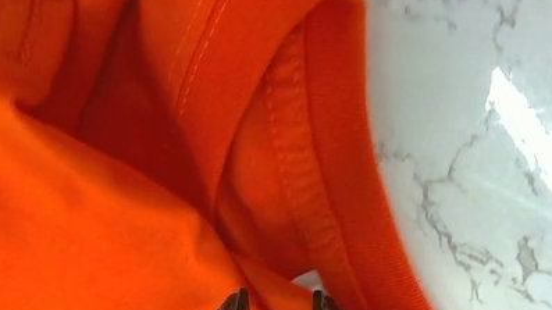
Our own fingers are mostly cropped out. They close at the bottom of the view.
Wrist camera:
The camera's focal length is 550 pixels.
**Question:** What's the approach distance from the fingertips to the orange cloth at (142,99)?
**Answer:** Approx. 47 mm

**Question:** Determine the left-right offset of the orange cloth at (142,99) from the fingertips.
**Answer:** Left by 39 mm

